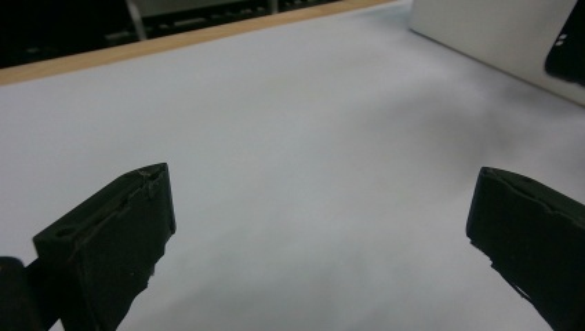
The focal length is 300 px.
In the comparison between the surface at 411,248 and the surface at 333,105, the closer to the camera is the surface at 411,248.
The surface at 163,124 has a depth from the camera of 26.9 centimetres.
Comparing how far the surface at 184,199 and the surface at 185,134 are from the camera, the farther is the surface at 185,134.
From where the picture was taken, the surface at 122,22 is about 149.3 centimetres away.
